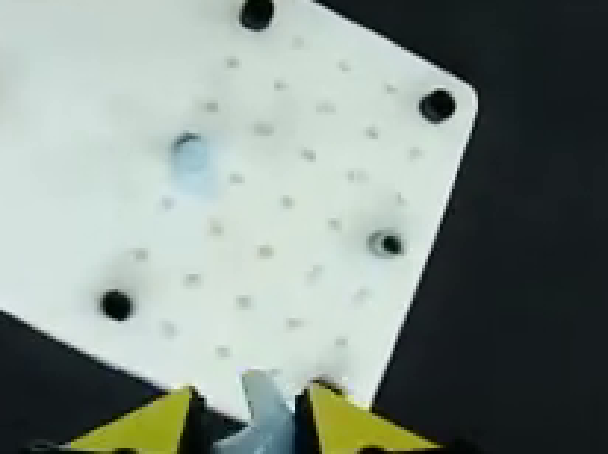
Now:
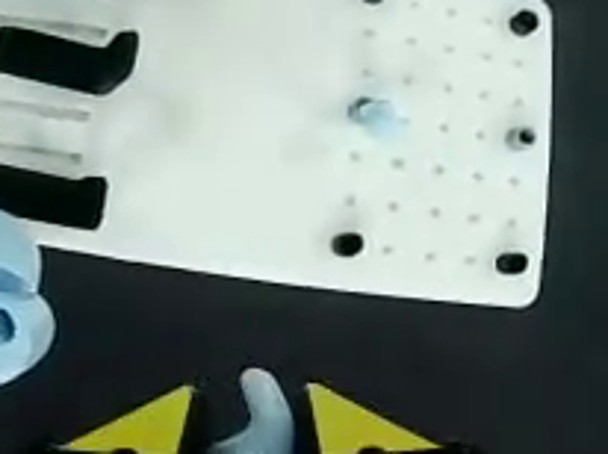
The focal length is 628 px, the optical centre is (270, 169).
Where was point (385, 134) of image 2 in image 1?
[210, 188]
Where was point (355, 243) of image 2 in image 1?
[125, 308]
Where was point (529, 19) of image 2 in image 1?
[445, 103]
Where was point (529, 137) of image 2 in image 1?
[397, 245]
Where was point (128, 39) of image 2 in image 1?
out of view
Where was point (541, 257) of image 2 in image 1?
[373, 394]
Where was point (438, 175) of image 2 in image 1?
[263, 257]
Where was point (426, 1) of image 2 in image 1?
[315, 44]
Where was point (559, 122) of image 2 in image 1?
[445, 238]
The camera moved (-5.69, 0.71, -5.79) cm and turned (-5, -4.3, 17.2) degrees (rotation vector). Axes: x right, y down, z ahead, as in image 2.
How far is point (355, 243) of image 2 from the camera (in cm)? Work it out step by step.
In image 1: (125, 308)
Lens distortion: too large to triangulate
Depth ≈ 26.2 cm
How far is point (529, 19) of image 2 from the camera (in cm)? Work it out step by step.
In image 1: (445, 103)
Lens distortion: too large to triangulate
Depth ≈ 28.7 cm
